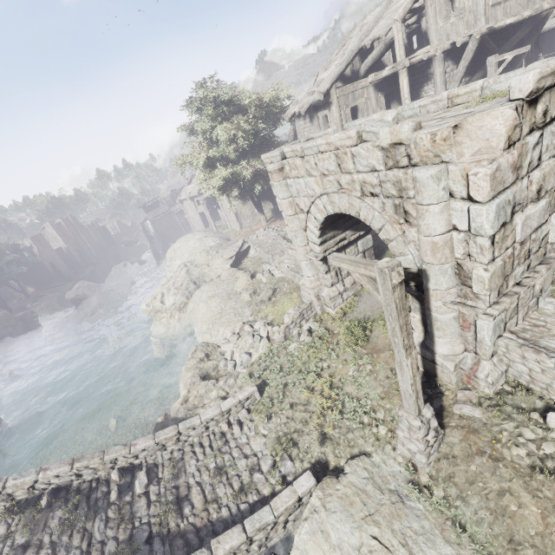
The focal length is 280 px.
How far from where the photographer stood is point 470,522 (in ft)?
17.2

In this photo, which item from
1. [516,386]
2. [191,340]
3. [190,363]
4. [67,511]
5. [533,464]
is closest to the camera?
[533,464]

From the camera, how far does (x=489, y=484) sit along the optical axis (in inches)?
208

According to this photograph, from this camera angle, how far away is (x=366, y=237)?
11055mm

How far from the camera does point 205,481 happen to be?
26.3 ft

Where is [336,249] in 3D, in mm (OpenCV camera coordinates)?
(2204, -1046, 10297)

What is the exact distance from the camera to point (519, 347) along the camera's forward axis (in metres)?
5.78

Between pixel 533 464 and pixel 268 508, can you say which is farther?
pixel 268 508

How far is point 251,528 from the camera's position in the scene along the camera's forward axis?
624 centimetres

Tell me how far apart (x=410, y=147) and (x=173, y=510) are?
10.3 metres

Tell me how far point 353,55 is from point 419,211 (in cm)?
1441

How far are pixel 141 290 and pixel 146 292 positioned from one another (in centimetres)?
202

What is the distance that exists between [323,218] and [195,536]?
29.9ft

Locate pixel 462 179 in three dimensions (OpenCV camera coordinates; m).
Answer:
(3.13, -1.66, 4.69)

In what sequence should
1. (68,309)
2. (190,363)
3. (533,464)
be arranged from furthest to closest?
(68,309) → (190,363) → (533,464)

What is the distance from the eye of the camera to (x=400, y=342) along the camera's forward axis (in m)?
4.84

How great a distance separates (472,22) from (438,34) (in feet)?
5.52

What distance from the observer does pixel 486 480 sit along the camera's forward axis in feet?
17.5

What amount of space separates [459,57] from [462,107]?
13.8m

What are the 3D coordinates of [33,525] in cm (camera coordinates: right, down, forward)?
(-609, 617, 692)

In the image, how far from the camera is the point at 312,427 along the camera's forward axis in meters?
8.12

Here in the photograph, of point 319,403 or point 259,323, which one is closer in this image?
point 319,403

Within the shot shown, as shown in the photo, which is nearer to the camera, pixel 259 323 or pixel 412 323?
pixel 412 323
